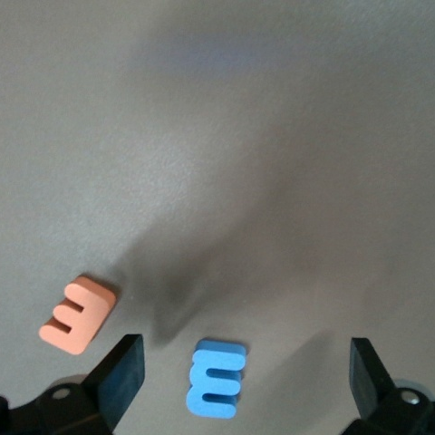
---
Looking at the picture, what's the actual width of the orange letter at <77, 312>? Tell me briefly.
Just about 2.0 centimetres.
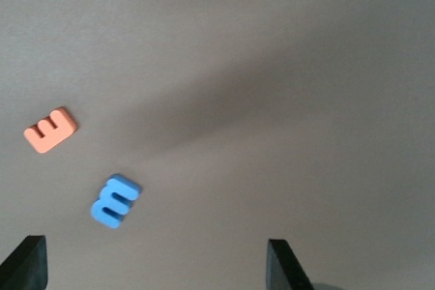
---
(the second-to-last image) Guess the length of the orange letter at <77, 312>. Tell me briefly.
I'd guess 3.4 centimetres.
